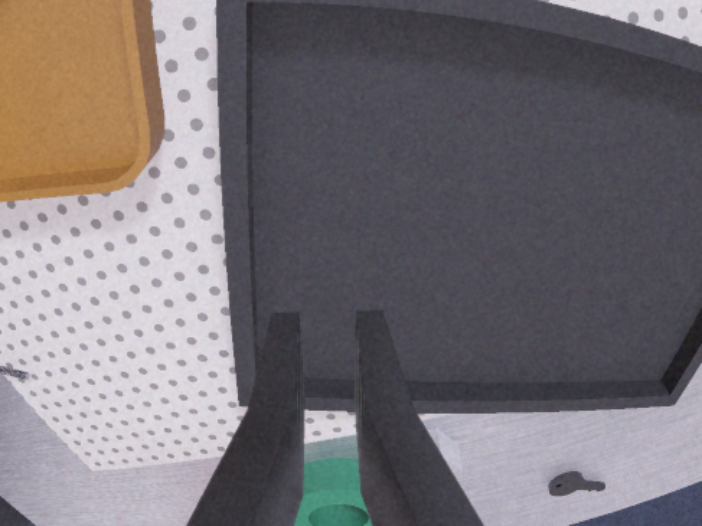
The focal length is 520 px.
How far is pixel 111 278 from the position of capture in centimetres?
18.0

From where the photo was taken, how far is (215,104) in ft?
0.482

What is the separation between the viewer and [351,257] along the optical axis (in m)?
0.175

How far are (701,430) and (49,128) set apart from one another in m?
0.363

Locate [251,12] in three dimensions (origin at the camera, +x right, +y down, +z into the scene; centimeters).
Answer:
(-2.6, -6.9, 12.8)

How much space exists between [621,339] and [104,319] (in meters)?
0.218

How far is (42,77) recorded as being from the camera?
0.438 feet

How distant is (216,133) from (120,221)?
4.9cm

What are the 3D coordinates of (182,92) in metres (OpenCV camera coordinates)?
(-0.050, -0.052, 0.144)

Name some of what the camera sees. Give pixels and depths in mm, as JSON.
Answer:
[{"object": "tray", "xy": [487, 189], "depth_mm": 162}, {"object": "key", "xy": [572, 484], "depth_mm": 269}]

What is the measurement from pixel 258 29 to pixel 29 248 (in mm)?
120

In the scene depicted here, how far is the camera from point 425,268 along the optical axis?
0.586ft

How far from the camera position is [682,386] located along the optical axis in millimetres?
207

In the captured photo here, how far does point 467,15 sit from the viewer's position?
0.122m

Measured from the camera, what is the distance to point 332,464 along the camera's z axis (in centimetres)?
24.3
